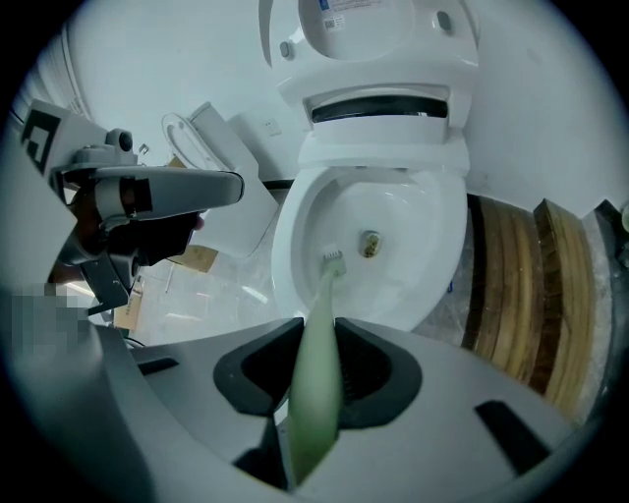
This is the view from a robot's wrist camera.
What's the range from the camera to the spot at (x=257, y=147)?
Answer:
It's roughly 752mm from the lens.
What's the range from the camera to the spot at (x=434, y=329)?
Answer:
It's roughly 442mm from the lens.
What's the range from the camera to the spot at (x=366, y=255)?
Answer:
It's roughly 509mm from the lens.
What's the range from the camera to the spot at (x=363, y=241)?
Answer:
It's roughly 519mm from the lens.
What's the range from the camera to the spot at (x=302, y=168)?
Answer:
It's roughly 399mm from the lens.
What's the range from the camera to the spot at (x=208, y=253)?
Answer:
It's roughly 995mm from the lens.
